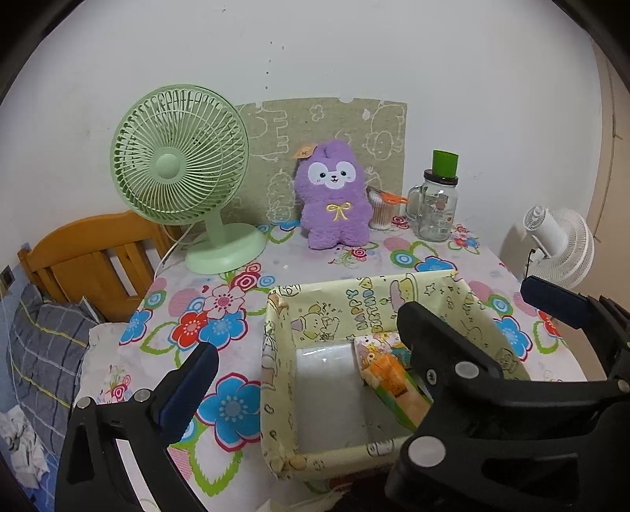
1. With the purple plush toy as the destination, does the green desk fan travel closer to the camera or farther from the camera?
farther
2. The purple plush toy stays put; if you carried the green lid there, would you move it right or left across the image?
left
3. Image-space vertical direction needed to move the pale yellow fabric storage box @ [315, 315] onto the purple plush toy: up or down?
up
